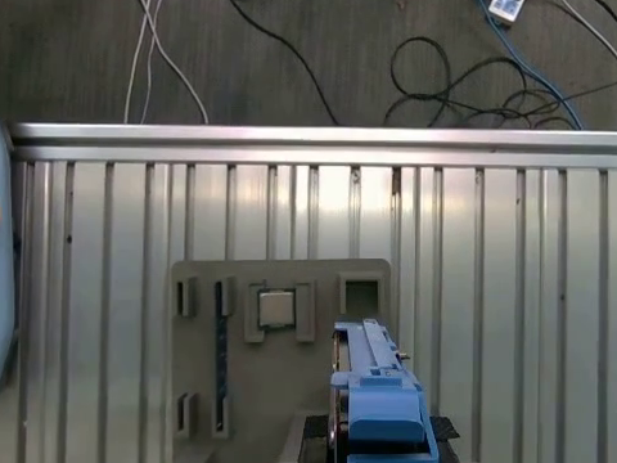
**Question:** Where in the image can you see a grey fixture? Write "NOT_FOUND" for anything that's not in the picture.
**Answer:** [205, 367]

